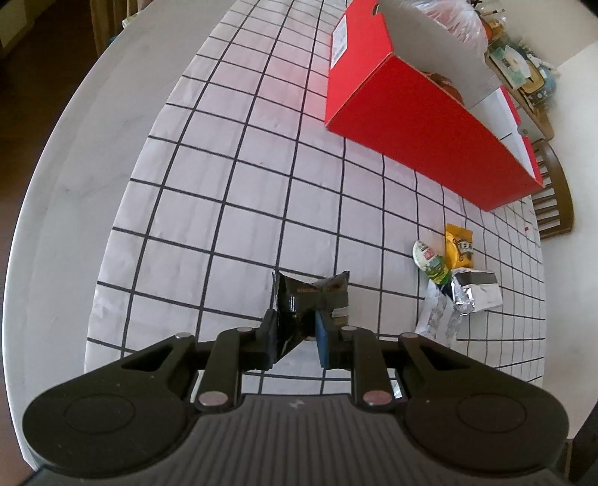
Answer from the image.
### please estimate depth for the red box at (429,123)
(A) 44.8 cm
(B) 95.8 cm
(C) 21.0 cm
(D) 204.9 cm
C

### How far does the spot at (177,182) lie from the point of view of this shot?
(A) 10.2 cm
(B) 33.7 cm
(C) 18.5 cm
C

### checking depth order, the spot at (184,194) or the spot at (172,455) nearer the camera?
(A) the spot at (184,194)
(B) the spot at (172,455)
B

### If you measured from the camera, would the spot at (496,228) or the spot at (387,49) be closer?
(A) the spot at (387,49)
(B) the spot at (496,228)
A

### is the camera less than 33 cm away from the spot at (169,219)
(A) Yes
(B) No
A

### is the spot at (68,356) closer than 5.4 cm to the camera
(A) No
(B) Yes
A

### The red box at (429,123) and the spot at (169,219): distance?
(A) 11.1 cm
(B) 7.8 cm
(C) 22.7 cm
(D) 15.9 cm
C

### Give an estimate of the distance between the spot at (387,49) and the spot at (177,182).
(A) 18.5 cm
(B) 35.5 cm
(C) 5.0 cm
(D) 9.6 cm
A

